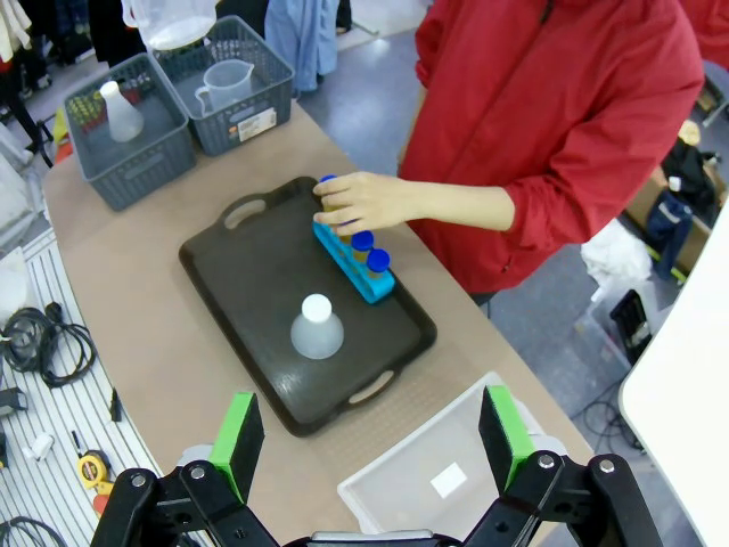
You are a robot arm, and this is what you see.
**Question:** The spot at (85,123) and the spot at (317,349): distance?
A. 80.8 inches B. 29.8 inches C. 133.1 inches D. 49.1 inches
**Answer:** B. 29.8 inches

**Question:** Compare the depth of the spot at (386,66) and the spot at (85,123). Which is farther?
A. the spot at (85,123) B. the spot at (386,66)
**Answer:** B. the spot at (386,66)

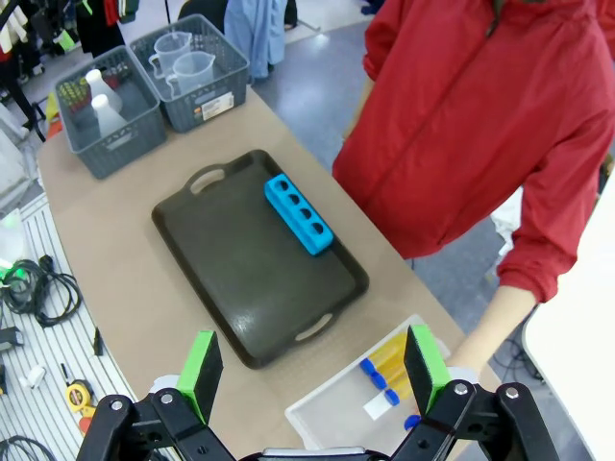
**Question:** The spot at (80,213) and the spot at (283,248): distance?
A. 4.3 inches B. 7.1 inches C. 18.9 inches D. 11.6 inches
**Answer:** C. 18.9 inches

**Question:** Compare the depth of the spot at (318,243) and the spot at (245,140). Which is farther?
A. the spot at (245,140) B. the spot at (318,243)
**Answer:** A. the spot at (245,140)

